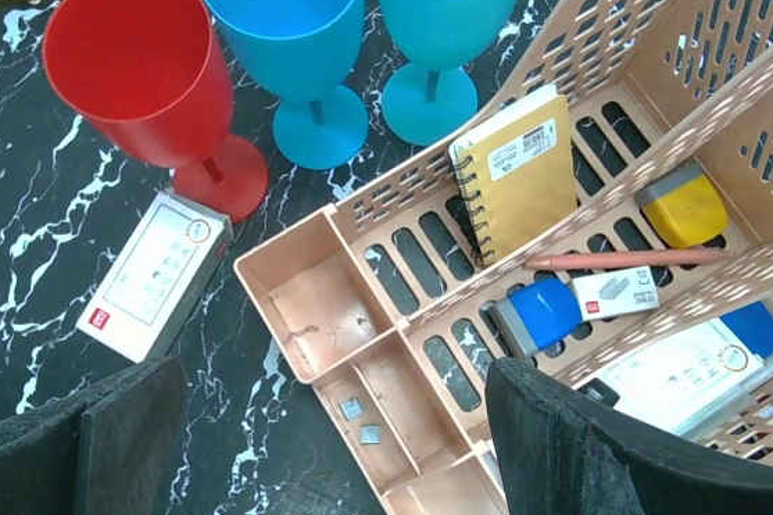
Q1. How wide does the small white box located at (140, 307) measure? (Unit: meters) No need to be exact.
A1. 0.06

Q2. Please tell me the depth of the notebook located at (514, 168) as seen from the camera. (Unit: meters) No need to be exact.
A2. 0.34

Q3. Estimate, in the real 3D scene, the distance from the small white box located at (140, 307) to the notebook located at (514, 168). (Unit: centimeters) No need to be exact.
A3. 26

